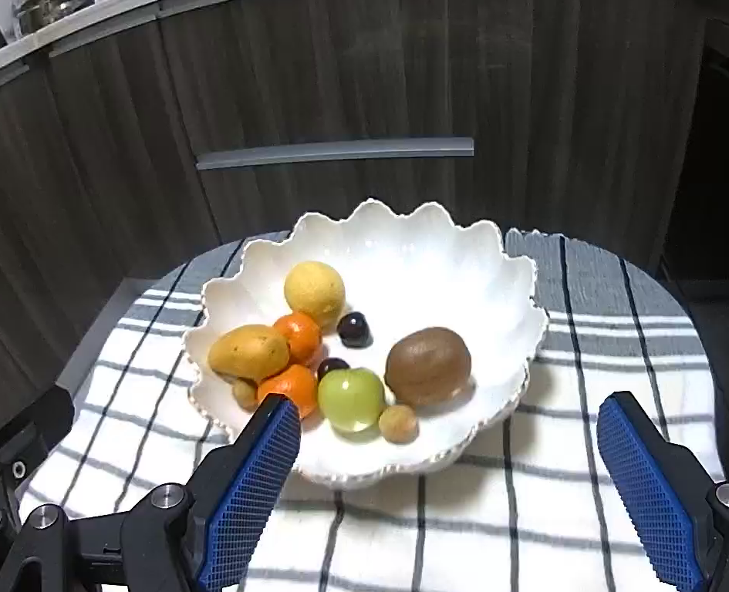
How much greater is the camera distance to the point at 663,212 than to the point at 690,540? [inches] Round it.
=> Approximately 30 in
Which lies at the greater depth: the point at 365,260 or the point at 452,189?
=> The point at 452,189
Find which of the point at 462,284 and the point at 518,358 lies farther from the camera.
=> The point at 462,284
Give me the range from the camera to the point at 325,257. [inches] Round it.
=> Approximately 18 in
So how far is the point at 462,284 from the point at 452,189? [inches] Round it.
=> Approximately 20 in
